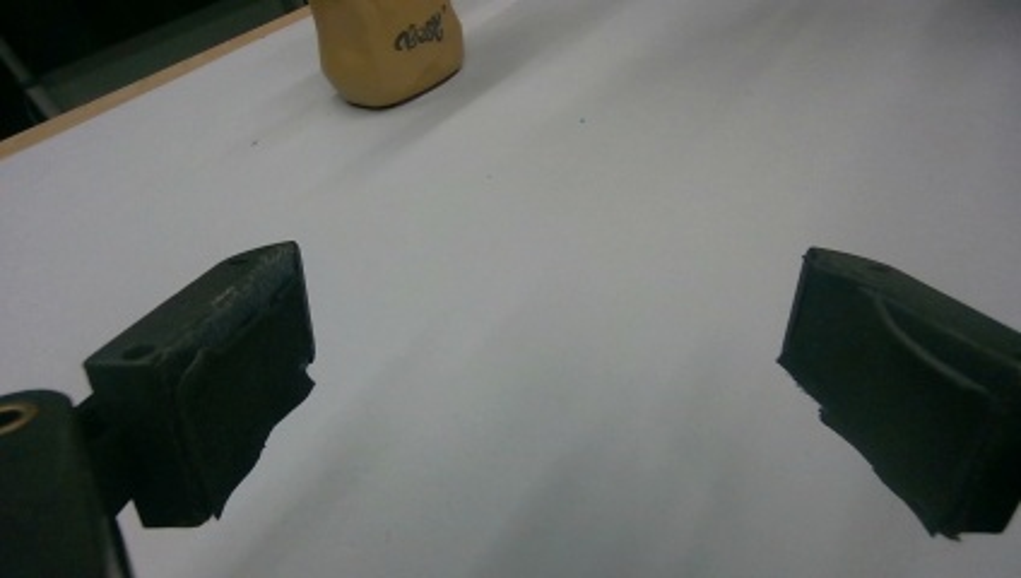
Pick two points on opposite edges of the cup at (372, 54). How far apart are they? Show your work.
Actual size ≈ 8.1 cm
Endpoints: (319, 54), (463, 54)
Apparent size = 463 - 319 = 144 px
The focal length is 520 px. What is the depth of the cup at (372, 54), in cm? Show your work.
Distance = focal length * actual size / apparent size = 520 * 8.1 / 144 = 29.2 cm
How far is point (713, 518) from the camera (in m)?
0.13
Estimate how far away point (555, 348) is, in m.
0.17
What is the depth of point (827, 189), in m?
0.20
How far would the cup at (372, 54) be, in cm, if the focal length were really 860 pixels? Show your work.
Distance = focal length * actual size / apparent size = 860 * 8.1 / 144 = 48.4 cm
